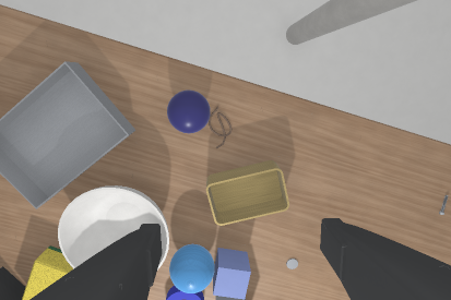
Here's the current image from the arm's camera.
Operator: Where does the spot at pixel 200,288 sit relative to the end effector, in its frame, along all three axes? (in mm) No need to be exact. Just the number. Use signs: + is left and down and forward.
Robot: [29, 219, 239]
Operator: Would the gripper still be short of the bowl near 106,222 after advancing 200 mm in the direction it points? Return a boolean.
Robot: True
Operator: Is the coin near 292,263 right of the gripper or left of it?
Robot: right
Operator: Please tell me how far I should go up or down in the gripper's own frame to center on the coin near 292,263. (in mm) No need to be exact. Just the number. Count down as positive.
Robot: 223
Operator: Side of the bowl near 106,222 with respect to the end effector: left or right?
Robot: left
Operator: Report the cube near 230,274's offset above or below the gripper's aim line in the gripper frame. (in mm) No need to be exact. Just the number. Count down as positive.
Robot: 208
